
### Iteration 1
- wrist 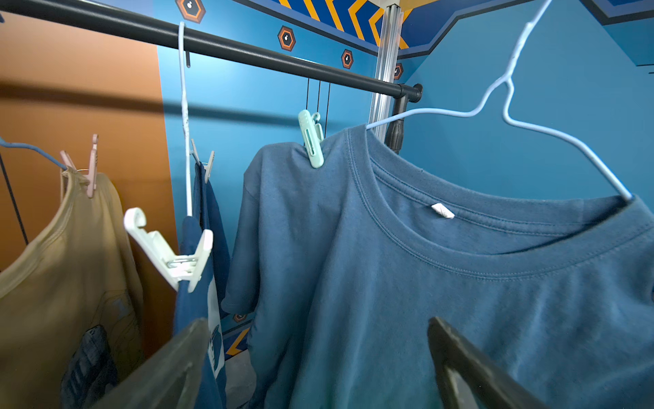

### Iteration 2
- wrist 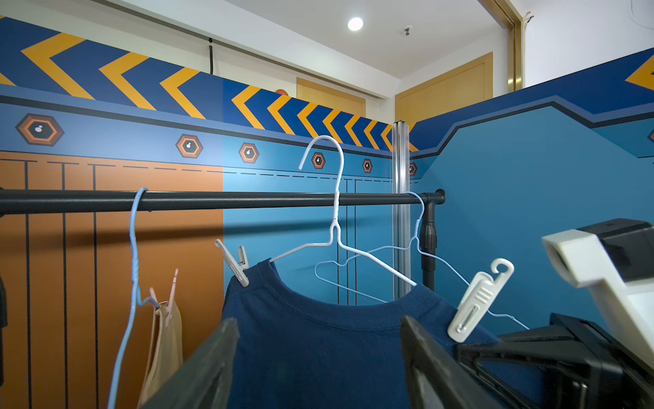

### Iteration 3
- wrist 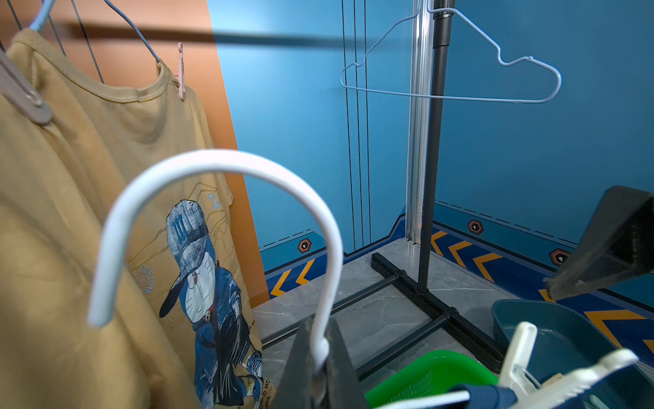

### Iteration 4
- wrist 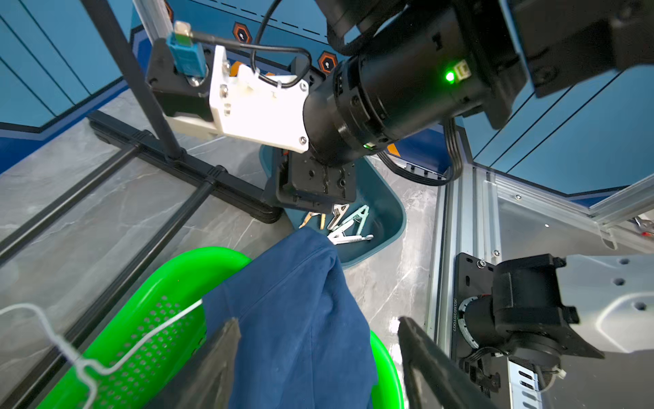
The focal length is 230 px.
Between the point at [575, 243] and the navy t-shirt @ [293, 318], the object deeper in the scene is the point at [575, 243].
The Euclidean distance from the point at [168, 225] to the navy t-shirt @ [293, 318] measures 23 cm.
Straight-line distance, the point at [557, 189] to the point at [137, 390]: 76 cm.
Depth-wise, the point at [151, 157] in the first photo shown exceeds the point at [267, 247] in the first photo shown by 17 cm.
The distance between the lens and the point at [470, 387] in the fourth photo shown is 6 cm.
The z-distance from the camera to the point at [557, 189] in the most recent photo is 48 cm.
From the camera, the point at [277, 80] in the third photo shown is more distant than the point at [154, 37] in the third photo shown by 13 cm.
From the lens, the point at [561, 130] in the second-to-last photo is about 50 cm away.
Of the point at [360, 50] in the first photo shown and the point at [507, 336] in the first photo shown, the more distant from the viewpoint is the point at [360, 50] in the first photo shown.
